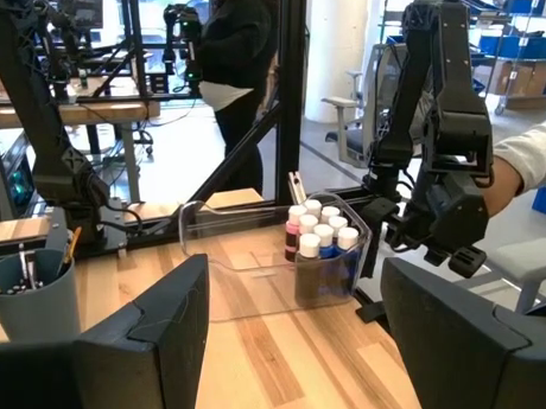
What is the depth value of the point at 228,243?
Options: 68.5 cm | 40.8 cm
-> 68.5 cm
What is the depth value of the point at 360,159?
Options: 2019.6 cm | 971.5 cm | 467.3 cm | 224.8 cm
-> 224.8 cm
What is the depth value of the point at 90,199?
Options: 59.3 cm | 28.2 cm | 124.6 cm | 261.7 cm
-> 59.3 cm
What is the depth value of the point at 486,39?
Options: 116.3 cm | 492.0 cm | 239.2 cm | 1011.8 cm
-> 492.0 cm
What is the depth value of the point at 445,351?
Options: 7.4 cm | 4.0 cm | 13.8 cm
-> 7.4 cm
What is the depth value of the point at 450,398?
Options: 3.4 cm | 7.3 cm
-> 7.3 cm
